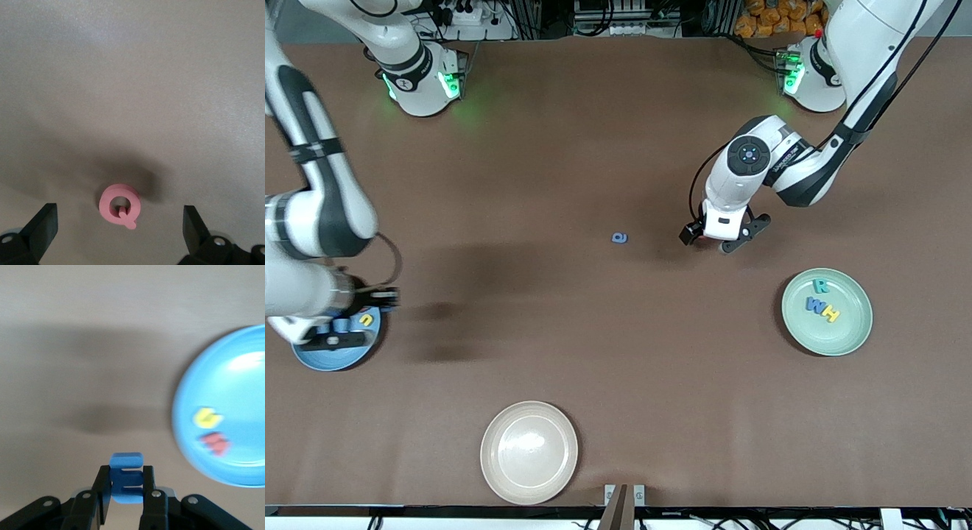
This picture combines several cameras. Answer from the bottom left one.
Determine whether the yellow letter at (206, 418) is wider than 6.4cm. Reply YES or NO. NO
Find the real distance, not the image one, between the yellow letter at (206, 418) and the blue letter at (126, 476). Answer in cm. About 14.8cm
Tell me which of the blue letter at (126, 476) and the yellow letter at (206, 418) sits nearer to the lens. The blue letter
